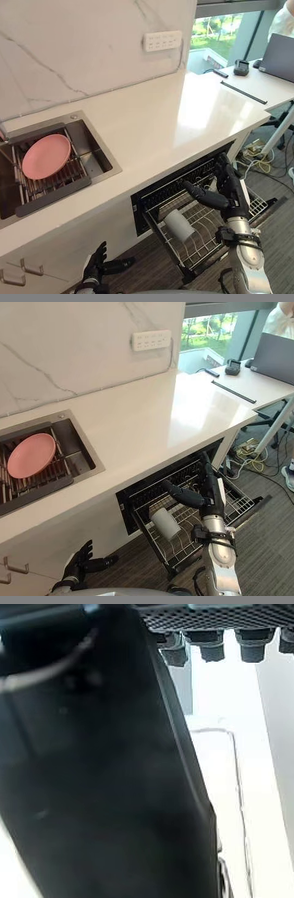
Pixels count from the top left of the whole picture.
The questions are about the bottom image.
Q1. How far back from the lens is point 192,751?
A1. 6.4 cm

Q2. What's the camera's distance to point 134,612?
A2. 5.7 cm

Q3. What is the depth value of point 79,781?
A3. 5.8 cm

